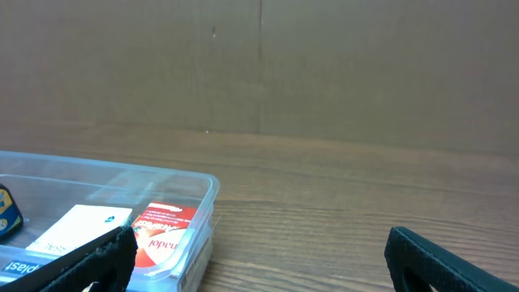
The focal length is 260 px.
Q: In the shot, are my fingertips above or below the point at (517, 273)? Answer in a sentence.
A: In the shot, the fingertips are above the point at (517, 273).
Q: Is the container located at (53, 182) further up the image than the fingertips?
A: Yes.
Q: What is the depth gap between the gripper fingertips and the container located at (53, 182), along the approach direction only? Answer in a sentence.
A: Along where the gripper points, the separation between its tips and the container is 21.2 cm.
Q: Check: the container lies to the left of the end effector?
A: yes
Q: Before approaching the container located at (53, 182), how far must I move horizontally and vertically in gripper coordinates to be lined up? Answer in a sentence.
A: Aligning the claw with the container located at (53, 182) in the tool frame takes 26.5 cm to the left and 11.3 cm down.
